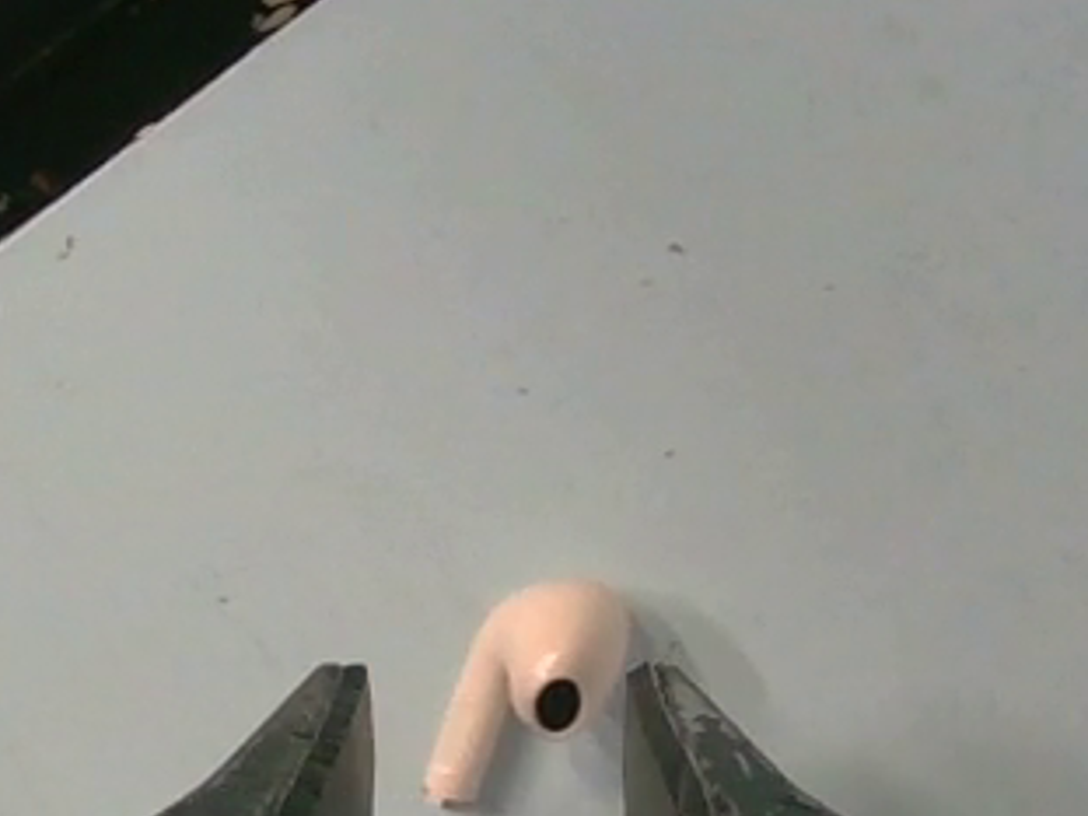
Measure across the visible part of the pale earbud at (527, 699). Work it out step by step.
Real size ≈ 1.4 cm
Endpoints: (468, 669), (577, 724)
Size in pixels = √((577 − 468)² + (724 − 669)²) = 122 px
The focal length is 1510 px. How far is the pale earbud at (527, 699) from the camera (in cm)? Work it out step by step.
Distance = focal length × real size ÷ size in pixels = 1510 × 1.4 ÷ 122 = 17.3 cm
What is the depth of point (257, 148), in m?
0.17
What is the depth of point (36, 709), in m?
0.18
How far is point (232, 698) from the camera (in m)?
0.18
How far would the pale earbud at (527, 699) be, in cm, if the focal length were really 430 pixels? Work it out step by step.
Distance = focal length × real size ÷ size in pixels = 430 × 1.4 ÷ 122 = 4.9 cm
